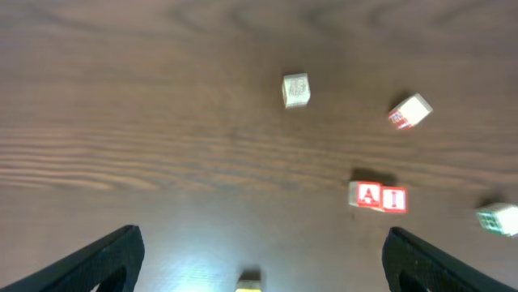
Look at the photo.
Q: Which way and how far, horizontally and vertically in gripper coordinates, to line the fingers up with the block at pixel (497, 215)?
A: 29.0 centimeters right, then 14.4 centimeters down
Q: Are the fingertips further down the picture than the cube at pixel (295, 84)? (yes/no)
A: yes
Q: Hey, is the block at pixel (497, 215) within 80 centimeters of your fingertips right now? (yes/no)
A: yes
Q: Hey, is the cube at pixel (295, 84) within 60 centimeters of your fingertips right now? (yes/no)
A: yes
